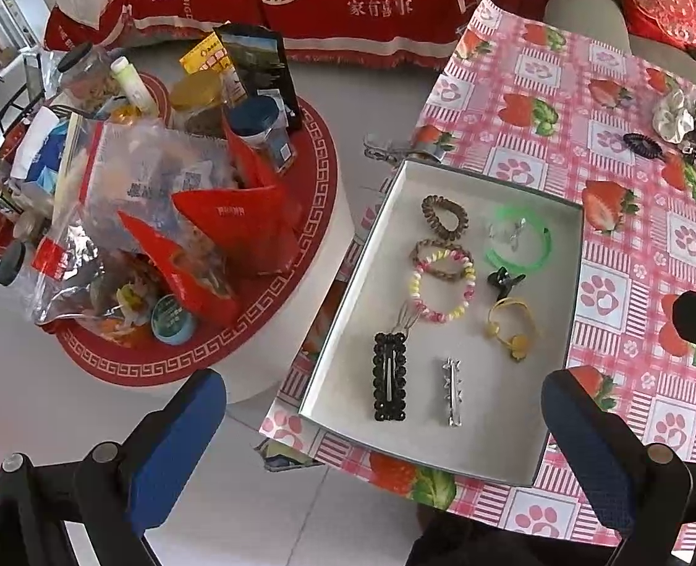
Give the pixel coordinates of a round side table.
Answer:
(315, 190)

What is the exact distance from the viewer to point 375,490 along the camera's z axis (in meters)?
0.79

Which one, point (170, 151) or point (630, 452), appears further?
point (170, 151)

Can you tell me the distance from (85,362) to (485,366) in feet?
2.40

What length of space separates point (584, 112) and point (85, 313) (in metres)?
0.82

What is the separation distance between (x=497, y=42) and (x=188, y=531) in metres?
1.30

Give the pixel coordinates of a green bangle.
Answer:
(522, 237)

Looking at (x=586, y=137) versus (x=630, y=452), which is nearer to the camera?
(x=630, y=452)

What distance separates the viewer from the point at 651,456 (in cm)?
5.9

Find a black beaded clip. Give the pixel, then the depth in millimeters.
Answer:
(390, 375), 332 millimeters

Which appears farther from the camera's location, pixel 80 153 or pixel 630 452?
pixel 80 153

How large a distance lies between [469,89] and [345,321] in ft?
1.27

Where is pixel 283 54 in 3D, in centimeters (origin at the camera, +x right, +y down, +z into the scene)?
(-12.3, -40.0, 58.2)

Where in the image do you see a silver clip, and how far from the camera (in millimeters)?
(450, 390), 327 millimeters

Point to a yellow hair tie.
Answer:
(510, 325)

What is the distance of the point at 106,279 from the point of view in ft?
1.73

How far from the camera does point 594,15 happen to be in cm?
65.1

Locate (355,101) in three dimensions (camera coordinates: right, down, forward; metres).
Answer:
(0.018, -0.632, 1.230)

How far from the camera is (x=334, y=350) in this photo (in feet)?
1.18

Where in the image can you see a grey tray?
(509,406)

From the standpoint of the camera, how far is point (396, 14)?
100.5 centimetres

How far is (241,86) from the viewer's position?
2.348 ft

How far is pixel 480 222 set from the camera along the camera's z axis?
1.284ft
